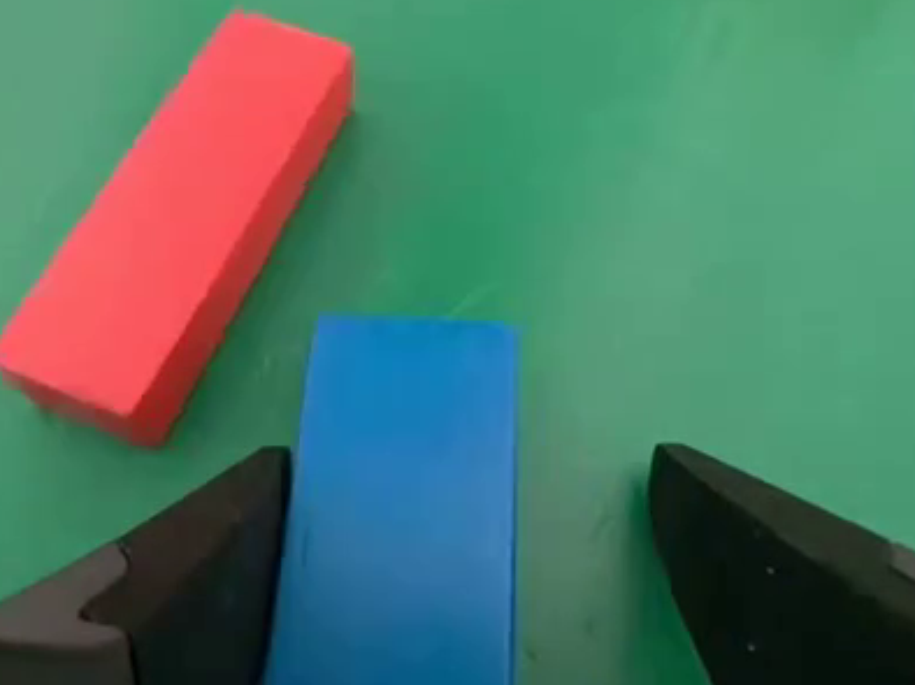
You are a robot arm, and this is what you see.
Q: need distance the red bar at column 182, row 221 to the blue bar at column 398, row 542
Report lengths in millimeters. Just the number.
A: 54
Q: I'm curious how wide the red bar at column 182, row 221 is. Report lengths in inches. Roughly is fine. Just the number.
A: 1
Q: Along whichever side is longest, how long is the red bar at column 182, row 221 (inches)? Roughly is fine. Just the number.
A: 3
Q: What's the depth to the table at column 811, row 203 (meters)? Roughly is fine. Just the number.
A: 0.12
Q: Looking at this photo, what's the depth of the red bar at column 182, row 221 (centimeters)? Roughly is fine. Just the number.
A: 11
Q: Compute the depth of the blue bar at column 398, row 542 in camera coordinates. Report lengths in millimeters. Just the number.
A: 88
